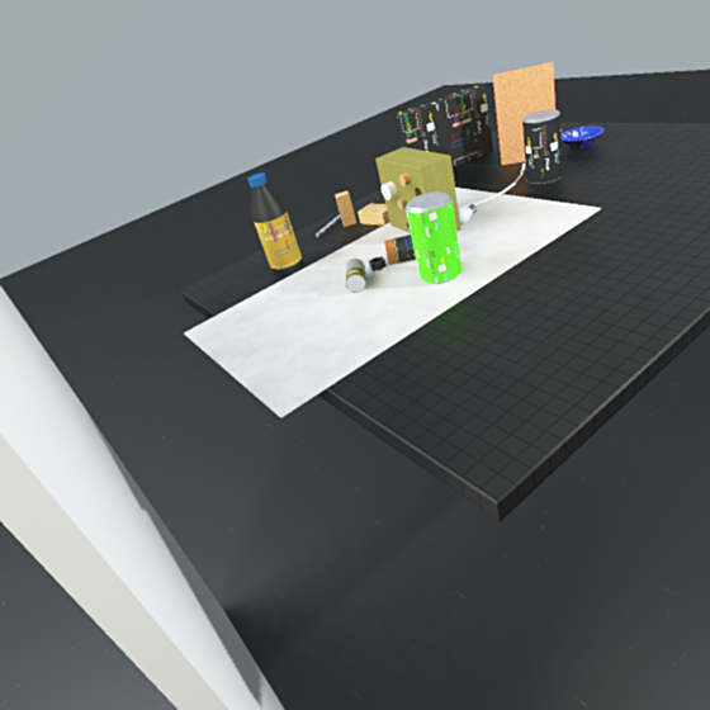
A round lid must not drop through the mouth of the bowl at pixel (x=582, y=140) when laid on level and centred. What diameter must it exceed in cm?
8.0 centimeters.
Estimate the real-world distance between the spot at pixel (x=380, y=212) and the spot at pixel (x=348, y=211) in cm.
7.6 centimeters.
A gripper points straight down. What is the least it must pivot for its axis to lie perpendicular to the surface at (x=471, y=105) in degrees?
90 deg.
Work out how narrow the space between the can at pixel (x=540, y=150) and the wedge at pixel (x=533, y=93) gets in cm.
9.4 centimeters.
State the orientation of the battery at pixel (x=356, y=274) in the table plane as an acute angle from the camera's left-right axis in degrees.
89 deg.
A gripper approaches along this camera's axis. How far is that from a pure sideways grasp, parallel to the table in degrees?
33 deg.
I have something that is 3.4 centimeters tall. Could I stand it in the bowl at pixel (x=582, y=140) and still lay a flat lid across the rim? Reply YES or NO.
NO.
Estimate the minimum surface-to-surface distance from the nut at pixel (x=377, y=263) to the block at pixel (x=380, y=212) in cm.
17.3 centimeters.
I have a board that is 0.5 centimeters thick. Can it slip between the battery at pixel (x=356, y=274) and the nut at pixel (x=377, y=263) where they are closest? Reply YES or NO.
YES.
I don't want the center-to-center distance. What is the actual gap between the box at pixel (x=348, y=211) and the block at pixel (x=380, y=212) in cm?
1.0 centimeters.
